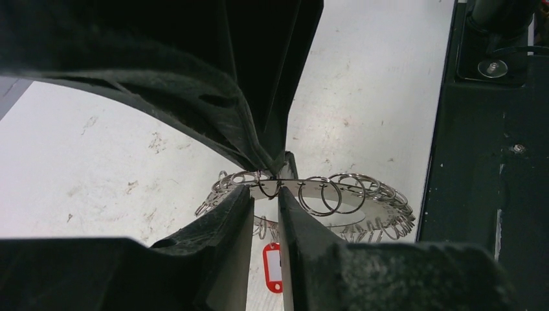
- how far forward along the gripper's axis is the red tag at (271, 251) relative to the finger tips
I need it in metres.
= 0.03
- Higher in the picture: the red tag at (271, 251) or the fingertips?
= the fingertips
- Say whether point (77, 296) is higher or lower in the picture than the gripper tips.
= lower
